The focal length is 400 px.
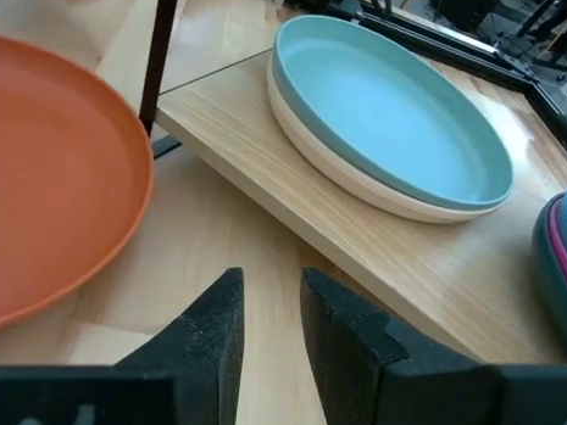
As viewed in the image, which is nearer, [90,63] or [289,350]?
[289,350]

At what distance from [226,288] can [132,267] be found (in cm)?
12.5

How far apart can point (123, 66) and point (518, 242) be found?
1.030 ft

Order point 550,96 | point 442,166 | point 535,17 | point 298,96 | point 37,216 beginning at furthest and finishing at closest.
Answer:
point 535,17 → point 550,96 → point 442,166 → point 298,96 → point 37,216

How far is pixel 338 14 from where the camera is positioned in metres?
0.517

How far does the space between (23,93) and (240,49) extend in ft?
0.731

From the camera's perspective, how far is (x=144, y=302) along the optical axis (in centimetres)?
18.7

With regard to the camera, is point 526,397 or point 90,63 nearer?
point 526,397

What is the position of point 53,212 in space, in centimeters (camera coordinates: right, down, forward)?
(-11.8, 0.0, 19.0)

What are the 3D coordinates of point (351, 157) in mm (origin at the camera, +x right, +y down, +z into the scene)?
(35, -29, 214)

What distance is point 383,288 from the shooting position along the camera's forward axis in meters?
0.206

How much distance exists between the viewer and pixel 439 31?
64.5 centimetres

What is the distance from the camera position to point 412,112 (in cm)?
31.5

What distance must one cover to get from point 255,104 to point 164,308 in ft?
0.478

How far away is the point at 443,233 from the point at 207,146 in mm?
151

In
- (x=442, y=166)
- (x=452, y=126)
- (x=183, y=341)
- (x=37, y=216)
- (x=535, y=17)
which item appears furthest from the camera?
(x=535, y=17)

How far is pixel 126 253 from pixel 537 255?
0.733ft

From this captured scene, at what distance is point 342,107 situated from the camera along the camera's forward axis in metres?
0.275

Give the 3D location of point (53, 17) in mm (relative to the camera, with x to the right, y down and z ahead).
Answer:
(-188, -160, 302)

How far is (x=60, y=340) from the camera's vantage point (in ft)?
0.522

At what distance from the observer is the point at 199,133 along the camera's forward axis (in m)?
0.219

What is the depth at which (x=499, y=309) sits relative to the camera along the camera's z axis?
0.227 meters
